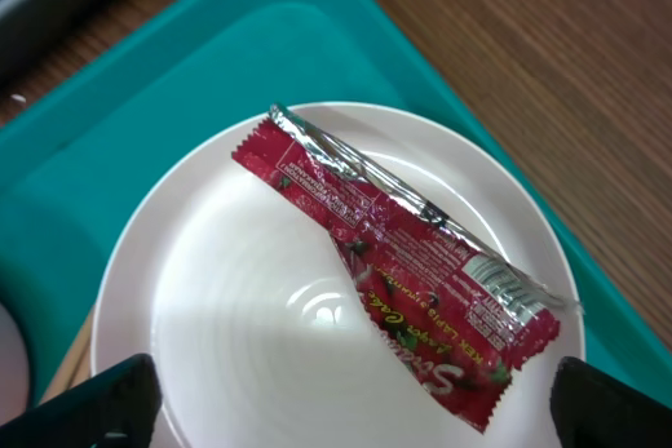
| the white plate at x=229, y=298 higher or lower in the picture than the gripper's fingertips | higher |
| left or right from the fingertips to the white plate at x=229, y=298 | left |
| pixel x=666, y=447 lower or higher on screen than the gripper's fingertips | lower |
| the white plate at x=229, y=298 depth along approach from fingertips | 78 millimetres |
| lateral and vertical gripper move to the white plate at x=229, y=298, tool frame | left: 53 millimetres; down: 32 millimetres |
